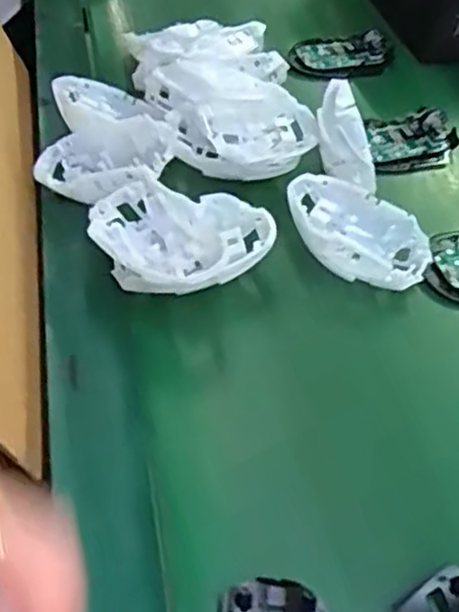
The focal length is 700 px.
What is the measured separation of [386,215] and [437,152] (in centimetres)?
13.3

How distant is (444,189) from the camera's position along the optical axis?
600 millimetres

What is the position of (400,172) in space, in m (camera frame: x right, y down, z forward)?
(0.148, -0.116, 0.598)

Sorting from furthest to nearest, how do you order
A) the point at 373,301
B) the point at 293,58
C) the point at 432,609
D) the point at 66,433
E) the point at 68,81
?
the point at 293,58 > the point at 68,81 > the point at 373,301 > the point at 66,433 > the point at 432,609

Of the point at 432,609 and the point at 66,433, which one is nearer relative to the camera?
the point at 432,609

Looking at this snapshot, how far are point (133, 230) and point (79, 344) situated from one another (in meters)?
0.09

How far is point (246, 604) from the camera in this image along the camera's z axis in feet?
1.20

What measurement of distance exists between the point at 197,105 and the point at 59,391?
257 millimetres

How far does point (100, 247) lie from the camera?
477 mm

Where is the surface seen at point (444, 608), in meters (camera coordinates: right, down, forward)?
(0.107, 0.146, 0.381)

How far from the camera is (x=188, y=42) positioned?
590mm

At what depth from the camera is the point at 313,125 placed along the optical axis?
1.879ft

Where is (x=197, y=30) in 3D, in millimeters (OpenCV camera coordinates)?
(-28, -243, 591)

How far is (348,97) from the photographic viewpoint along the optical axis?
55.4cm

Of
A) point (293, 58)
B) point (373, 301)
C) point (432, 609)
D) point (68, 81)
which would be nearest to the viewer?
point (432, 609)

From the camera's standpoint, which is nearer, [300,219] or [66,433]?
[66,433]

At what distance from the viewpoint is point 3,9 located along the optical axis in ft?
3.07

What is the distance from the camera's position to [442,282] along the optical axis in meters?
0.52

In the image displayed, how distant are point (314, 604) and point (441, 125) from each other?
429mm

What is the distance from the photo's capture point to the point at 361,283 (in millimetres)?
515

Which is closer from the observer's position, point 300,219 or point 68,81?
point 300,219

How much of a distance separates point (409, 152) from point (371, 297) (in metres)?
0.17

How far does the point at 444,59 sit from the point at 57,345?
497 mm
